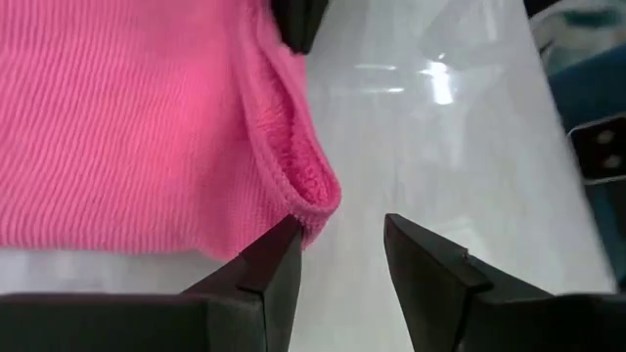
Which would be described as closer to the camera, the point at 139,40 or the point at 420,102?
the point at 139,40

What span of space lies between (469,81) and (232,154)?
6.58 inches

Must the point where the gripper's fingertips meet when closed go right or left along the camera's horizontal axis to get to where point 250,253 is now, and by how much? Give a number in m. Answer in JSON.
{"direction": "left", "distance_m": 0.025}

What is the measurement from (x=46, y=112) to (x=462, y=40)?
23.6cm

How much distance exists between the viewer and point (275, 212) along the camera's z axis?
130 millimetres

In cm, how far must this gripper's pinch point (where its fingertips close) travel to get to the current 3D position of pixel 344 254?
3.8

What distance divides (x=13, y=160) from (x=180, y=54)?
7.1 cm

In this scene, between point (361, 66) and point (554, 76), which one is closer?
point (361, 66)

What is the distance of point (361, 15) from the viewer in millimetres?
185

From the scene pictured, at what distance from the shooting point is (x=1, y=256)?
10.3 centimetres

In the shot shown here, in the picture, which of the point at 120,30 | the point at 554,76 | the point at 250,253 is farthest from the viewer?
the point at 554,76

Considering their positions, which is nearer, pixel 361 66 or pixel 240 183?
pixel 240 183

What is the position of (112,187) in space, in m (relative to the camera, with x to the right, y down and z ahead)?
(-0.074, 0.003, 0.114)

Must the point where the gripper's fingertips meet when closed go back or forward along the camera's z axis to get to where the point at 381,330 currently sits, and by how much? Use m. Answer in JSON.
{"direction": "forward", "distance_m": 0.033}

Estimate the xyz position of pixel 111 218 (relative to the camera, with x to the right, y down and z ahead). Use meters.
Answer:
(-0.072, 0.014, 0.112)

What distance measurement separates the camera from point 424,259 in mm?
76

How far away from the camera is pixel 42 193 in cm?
10.6

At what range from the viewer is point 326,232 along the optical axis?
0.472 ft

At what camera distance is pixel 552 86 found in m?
0.250

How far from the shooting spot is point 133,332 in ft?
0.116

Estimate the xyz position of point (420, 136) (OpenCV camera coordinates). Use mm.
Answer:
(60, -25, 181)

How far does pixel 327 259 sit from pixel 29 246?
0.107 meters

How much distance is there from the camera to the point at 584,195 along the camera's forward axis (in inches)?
9.00

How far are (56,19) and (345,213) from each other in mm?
138

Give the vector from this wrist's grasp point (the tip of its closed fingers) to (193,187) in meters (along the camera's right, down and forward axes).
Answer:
(-0.058, -0.016, 0.014)

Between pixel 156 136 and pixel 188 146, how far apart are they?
0.012 meters

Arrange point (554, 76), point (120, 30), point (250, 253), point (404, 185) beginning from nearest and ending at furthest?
1. point (250, 253)
2. point (120, 30)
3. point (404, 185)
4. point (554, 76)
